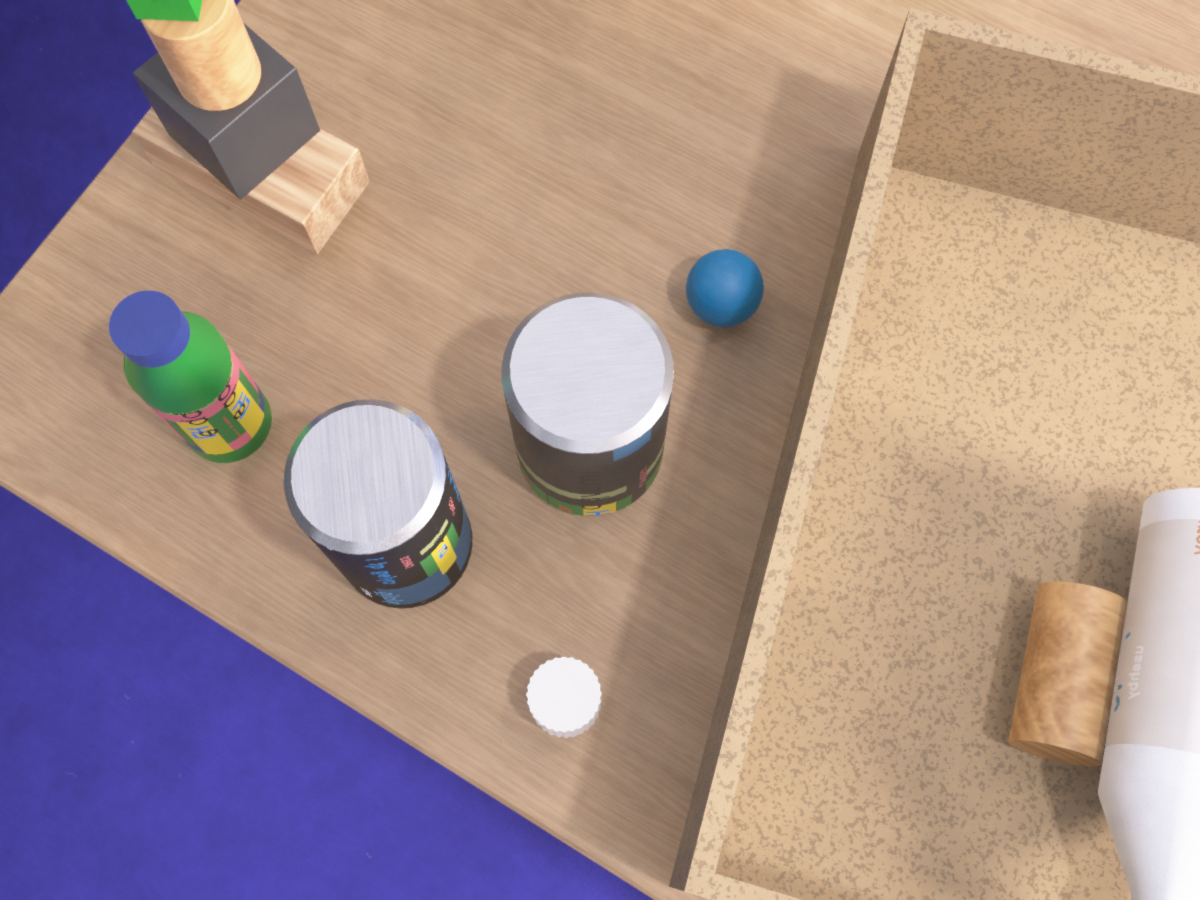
the block at (239, 129) camera distance:
61.3cm
the cap at (564, 697) depth estimate:
58.4cm
how much farther the point at (11, 699) is than the cylinder at (1069, 673):
80.6cm
the point at (303, 412) depth:
65.6cm
sensor-to-ball at (724, 288) distance:
63.5cm
viewer distance to the point at (1029, 459):
64.4cm
